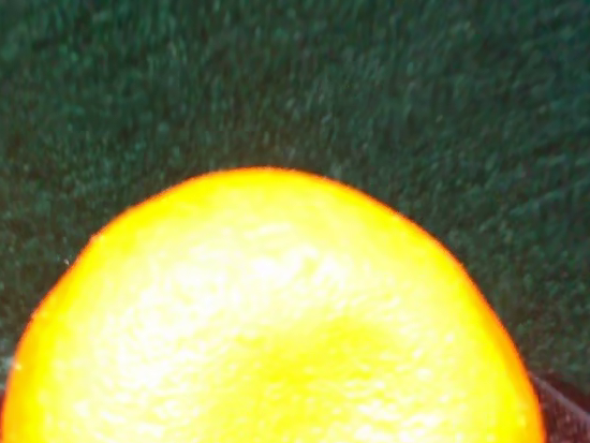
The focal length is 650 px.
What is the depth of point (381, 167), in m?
0.136
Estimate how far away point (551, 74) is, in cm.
14.1
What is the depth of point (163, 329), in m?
0.076
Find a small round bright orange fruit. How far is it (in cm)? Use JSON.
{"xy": [262, 343], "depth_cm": 7.7}
